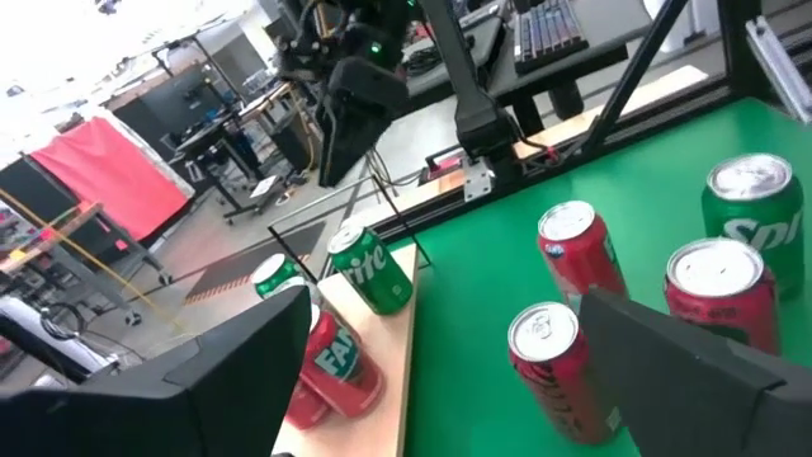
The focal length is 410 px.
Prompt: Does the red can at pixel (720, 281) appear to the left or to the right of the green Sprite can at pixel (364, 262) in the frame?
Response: Right

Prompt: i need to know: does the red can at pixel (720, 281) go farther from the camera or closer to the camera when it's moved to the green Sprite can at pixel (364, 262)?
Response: Farther

